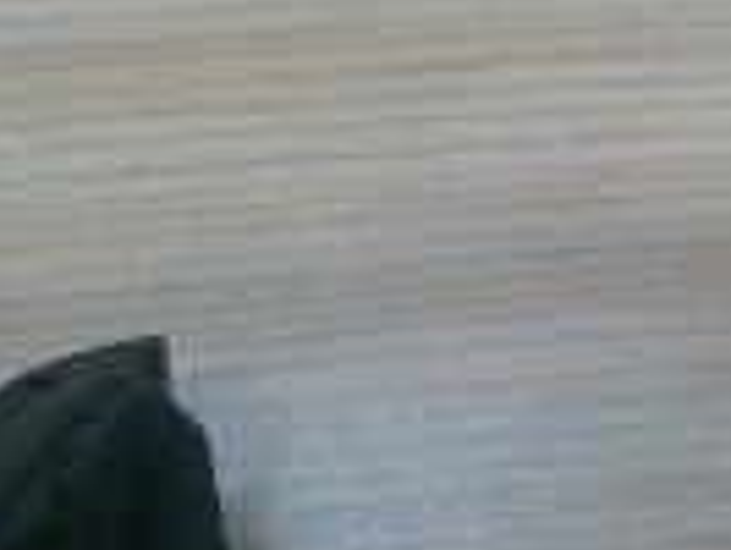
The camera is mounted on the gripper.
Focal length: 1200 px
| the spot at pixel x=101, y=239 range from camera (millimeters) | 124 |
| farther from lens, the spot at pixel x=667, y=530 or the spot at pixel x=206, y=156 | spot at pixel x=206, y=156 |
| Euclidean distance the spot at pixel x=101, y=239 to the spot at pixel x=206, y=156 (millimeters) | 14 |
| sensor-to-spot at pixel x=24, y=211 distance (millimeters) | 127 |
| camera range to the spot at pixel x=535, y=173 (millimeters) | 123 |
